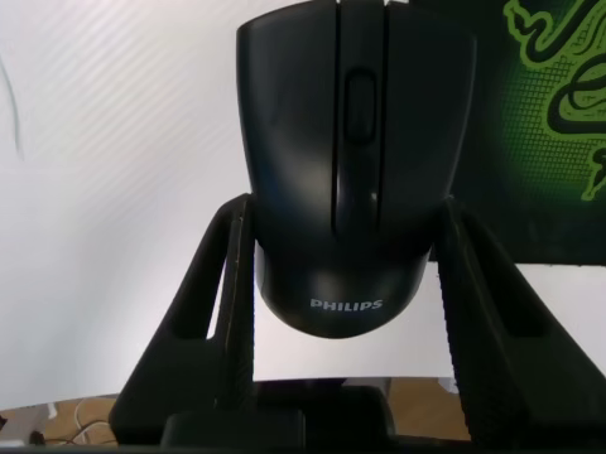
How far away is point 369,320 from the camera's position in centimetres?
11.4

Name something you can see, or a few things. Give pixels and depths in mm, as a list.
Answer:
- mouse (350, 164): 96 mm

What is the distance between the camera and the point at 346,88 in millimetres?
93

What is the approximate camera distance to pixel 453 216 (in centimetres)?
10.6

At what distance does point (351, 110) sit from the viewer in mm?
94

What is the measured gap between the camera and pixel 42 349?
0.288 m

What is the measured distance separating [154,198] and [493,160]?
8.60 inches

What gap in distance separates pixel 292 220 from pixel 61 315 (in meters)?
0.247

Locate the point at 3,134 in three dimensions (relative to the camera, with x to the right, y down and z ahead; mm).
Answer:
(-166, -51, 226)

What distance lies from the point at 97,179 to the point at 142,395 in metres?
0.206

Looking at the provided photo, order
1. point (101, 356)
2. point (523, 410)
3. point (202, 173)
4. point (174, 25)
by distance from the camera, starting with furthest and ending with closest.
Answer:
point (101, 356) → point (202, 173) → point (174, 25) → point (523, 410)

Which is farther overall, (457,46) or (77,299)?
(77,299)

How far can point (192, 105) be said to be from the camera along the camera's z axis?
232 mm

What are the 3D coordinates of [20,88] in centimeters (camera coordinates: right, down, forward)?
(-15.0, -7.4, 21.8)

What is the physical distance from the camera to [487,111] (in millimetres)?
251

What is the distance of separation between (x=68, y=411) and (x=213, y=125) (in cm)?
26.6

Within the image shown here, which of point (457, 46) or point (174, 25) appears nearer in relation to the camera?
point (457, 46)

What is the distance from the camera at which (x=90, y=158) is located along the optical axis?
0.779ft
